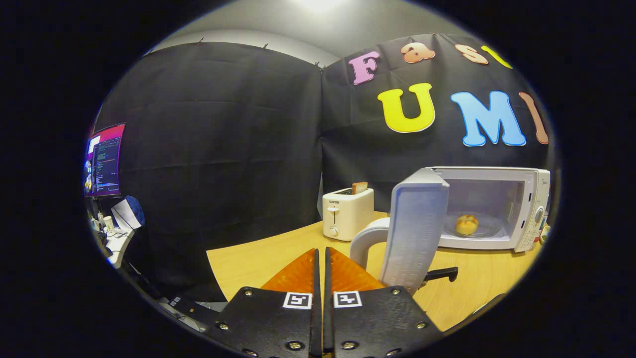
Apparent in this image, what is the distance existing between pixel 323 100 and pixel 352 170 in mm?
625

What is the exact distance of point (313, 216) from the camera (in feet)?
3.348

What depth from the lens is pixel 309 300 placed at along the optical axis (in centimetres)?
6.1

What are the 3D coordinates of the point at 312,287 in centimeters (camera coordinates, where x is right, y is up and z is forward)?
(-0.6, -7.0, 8.0)

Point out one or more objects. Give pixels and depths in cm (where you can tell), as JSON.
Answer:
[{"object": "small golden bun", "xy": [467, 224]}, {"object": "boxy white microwave", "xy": [497, 209]}, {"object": "white two-slot toaster", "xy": [348, 213], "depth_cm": 49.6}, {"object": "swung-open white microwave door", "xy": [415, 228]}, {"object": "light wooden tabletop", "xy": [258, 261], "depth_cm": 39.4}]

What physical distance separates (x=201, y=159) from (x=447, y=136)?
3.644 ft

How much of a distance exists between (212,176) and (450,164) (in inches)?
42.22

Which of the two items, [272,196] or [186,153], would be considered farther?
[272,196]

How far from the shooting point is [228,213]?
0.701 meters

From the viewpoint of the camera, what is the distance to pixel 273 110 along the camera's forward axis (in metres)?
0.818

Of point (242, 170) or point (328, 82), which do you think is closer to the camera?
point (242, 170)

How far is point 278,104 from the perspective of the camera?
834mm

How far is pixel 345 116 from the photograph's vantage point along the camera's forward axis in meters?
0.910

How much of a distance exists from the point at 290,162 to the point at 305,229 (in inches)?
17.59

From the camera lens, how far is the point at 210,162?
638 millimetres

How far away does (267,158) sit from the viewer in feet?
2.700

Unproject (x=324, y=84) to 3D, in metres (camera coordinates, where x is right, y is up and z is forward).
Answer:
(0.016, 0.874, 1.003)
